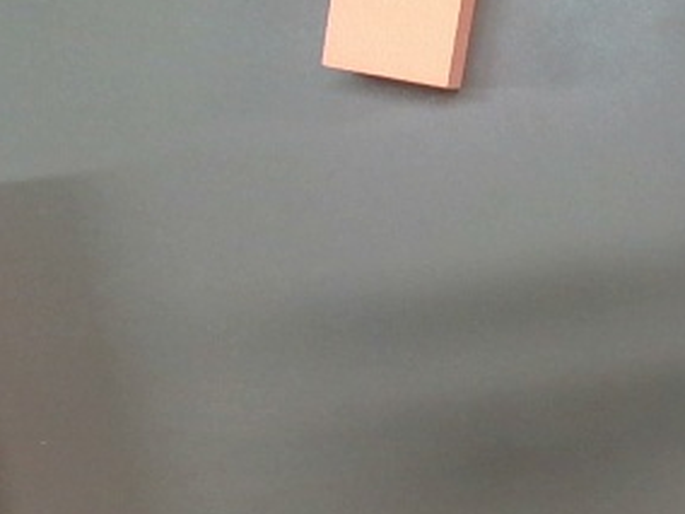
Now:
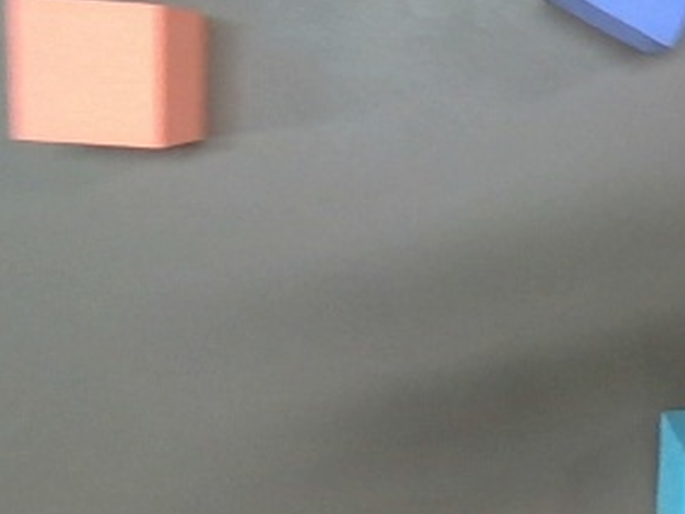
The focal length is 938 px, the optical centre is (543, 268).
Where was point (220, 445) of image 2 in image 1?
[432, 371]
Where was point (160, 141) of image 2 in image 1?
[446, 81]
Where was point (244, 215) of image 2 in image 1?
[487, 163]
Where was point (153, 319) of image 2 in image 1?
[390, 248]
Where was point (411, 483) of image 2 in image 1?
[600, 430]
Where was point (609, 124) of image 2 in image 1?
out of view
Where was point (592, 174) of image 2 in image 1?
out of view
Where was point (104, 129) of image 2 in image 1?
[403, 64]
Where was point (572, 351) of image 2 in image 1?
out of view
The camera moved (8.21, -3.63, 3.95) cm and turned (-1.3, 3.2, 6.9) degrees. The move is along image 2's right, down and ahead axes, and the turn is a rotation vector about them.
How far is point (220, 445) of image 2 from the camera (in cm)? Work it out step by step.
Same point in image 1: (432, 371)
Lens distortion: small
With the camera's turn undone = (432, 371) rotated by (1.3, -3.2, -6.9) degrees = (391, 366)
Shift in x = 391 - 220 = 171 px
Pixels from centre = 391 - 543 = -152 px
Depth = (focal length * move right - pixels from centre * move ahead) / shift = (938 * 8.21 - (-152) * 3.95) / 171 = (7700.98 - (-600.4)) / 171 = 8301.38 / 171 = 48.5 cm
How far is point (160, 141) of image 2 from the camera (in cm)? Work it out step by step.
Same point in image 1: (446, 81)
Lens distortion: small
With the camera's turn undone = (446, 81) rotated by (1.3, -3.2, -6.9) degrees = (369, 74)
Shift in x = 369 - 160 = 209 px
Pixels from centre = 369 - 543 = -174 px
Depth = (focal length * move right - pixels from centre * move ahead) / shift = (938 * 8.21 - (-174) * 3.95) / 209 = (7700.98 - (-687.3)) / 209 = 8388.28 / 209 = 40.1 cm
